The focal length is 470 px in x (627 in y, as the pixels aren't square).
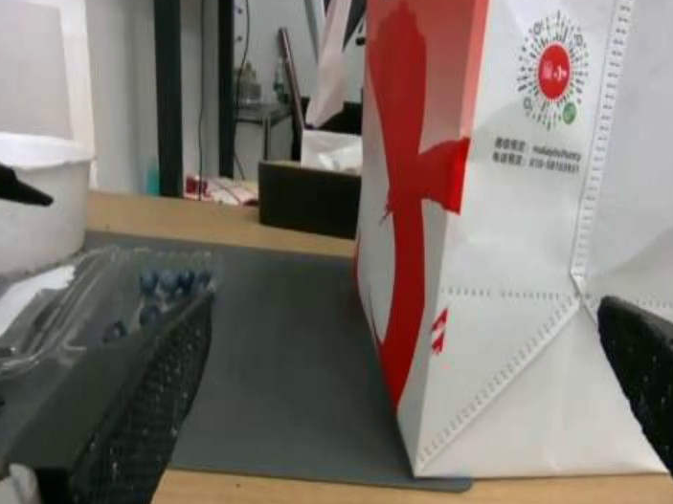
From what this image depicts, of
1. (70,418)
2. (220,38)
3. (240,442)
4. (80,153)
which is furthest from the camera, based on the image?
(220,38)

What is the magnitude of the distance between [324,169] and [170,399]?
0.651 m

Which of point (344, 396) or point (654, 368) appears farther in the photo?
point (344, 396)

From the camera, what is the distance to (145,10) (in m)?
1.039

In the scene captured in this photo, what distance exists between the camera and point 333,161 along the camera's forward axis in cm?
78.4

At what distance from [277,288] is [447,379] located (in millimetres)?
312

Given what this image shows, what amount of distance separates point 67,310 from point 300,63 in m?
2.570

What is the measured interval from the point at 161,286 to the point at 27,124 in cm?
49.7

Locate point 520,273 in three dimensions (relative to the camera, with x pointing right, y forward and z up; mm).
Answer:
(106, 262, -9)

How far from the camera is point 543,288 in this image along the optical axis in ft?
0.874

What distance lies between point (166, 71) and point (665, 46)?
924 millimetres

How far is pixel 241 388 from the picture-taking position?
365 millimetres

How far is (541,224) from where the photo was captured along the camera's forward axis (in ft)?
0.849

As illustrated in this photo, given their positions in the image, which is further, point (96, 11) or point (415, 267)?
point (96, 11)

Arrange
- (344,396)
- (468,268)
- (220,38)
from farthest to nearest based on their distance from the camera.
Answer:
1. (220,38)
2. (344,396)
3. (468,268)

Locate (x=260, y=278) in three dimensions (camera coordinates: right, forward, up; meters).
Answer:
(-0.093, 0.568, -0.026)

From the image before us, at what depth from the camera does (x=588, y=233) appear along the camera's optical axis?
26.4cm

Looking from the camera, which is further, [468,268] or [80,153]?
[80,153]

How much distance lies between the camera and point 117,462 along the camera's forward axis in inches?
3.03

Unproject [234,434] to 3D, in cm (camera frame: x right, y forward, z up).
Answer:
(-7.1, 31.7, -9.5)

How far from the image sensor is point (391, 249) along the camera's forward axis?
0.335 metres

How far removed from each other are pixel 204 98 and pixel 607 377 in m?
1.291

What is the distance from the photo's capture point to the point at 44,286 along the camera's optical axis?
0.411 m
